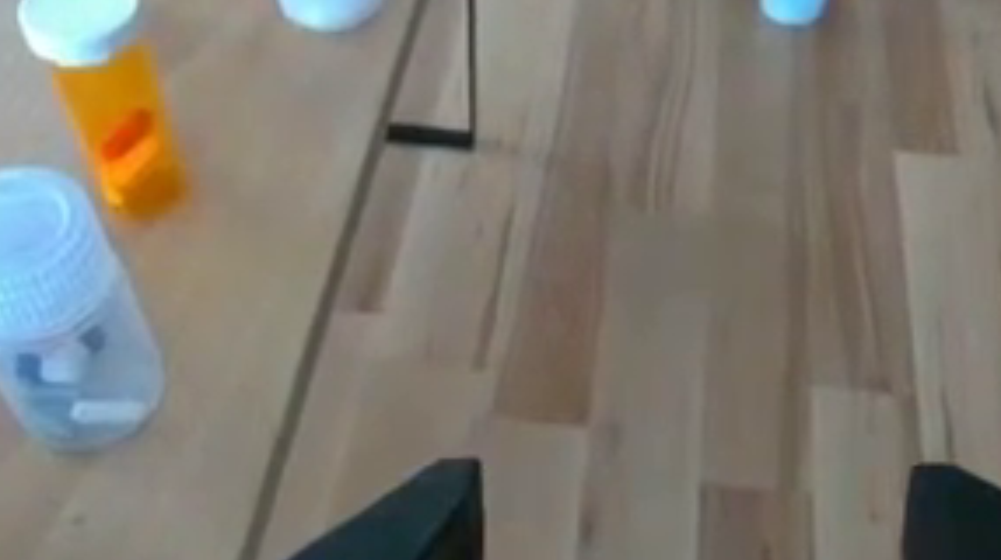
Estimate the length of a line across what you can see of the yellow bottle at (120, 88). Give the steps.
Actual size ~ 2.4 cm
Edges: (66, 115), (154, 72)
Apparent size = sqrt((154 - 66)**2 + (115 - 72)**2) = 98 px
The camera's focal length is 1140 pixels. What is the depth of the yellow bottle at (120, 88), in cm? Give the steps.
Depth = focal length * actual size / apparent size = 1140 * 2.4 / 98 = 27.9 cm
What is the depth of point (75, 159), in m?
0.32
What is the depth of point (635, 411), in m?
0.45
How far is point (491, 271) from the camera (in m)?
0.49
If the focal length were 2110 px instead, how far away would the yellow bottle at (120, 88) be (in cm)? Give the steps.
Depth = focal length * actual size / apparent size = 2110 * 2.4 / 98 = 51.7 cm
